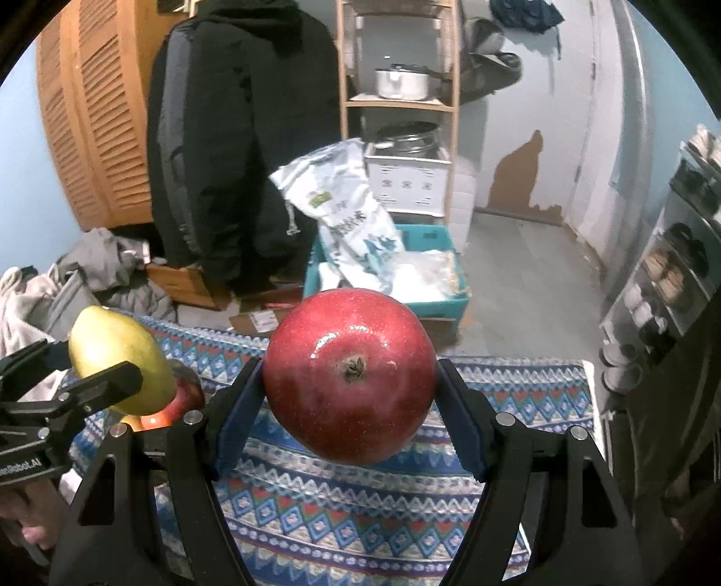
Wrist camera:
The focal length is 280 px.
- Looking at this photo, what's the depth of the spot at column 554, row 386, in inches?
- 13.9 inches
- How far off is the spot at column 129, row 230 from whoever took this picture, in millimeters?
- 889 millimeters
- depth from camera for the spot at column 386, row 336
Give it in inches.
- 3.4 inches
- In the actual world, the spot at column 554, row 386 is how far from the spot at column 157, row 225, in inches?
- 39.8 inches
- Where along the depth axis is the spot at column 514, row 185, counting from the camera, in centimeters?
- 134.1 centimeters
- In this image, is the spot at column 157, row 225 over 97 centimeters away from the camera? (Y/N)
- N
